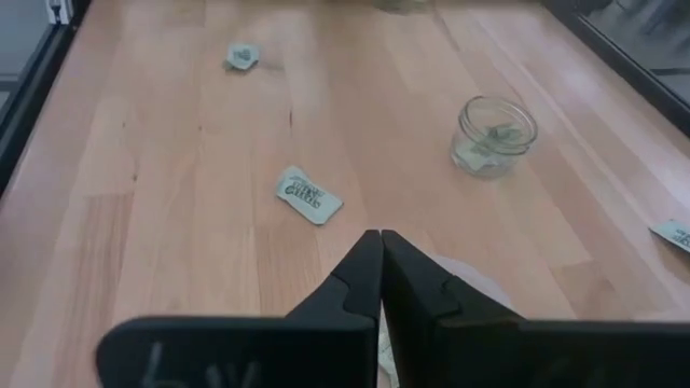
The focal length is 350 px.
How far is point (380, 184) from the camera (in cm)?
32.1
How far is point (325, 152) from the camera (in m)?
0.34
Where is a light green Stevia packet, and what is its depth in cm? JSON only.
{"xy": [313, 201], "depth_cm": 29.8}
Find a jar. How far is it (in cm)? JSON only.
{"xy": [494, 136], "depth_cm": 33.3}
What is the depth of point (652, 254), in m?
0.31
